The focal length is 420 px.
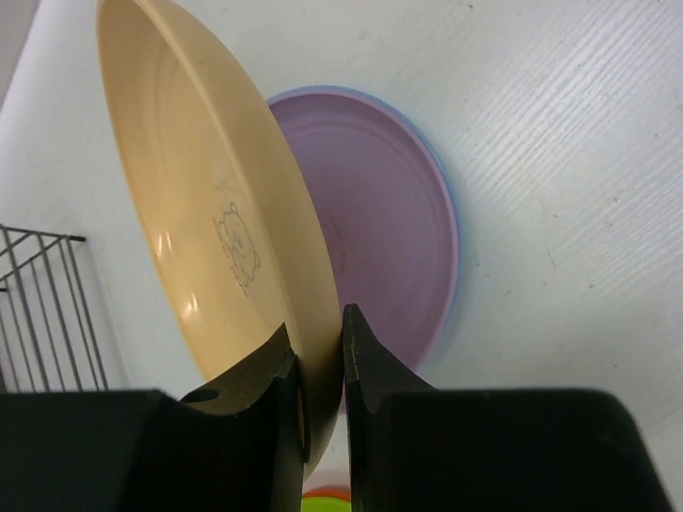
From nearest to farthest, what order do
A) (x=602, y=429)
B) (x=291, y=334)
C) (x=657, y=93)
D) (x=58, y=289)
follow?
(x=602, y=429), (x=291, y=334), (x=657, y=93), (x=58, y=289)

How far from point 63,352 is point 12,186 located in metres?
0.205

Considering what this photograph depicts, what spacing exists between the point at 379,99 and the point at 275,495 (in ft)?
0.715

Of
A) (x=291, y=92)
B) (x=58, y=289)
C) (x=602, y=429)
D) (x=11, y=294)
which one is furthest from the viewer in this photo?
(x=11, y=294)

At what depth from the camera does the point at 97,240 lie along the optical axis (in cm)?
40.8

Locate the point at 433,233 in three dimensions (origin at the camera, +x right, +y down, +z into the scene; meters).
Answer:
(0.051, -0.015, 0.239)

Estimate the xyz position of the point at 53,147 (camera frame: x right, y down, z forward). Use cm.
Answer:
(-30.0, -11.6, 43.2)

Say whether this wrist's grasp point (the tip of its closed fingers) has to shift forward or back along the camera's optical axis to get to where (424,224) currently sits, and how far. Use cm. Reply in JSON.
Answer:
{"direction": "forward", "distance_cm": 9.3}

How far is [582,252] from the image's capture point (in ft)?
0.705

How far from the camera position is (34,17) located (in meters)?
0.429

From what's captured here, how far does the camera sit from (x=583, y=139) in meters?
0.211

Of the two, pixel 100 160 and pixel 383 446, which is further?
pixel 100 160

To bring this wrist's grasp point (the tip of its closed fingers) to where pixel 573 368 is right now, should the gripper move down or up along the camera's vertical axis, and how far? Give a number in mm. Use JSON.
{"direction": "down", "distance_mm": 38}

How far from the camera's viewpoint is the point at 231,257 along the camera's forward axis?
0.205 metres

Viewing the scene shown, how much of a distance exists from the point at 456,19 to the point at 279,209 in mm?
197

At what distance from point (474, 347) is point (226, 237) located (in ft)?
0.497

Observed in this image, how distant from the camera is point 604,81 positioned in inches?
8.06

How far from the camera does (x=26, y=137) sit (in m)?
0.456

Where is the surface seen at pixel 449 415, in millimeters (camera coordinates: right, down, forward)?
(8, 12, 33)

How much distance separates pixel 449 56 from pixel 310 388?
0.690ft

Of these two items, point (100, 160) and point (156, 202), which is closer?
point (156, 202)

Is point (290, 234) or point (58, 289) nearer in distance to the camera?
point (290, 234)

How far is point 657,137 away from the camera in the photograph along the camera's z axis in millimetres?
196

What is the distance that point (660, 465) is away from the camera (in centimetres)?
20.5

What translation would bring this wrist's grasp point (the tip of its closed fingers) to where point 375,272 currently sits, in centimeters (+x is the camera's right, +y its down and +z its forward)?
(2.5, -1.1, 11.2)

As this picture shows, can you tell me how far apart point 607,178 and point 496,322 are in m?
0.093

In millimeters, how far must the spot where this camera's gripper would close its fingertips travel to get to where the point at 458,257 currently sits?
102
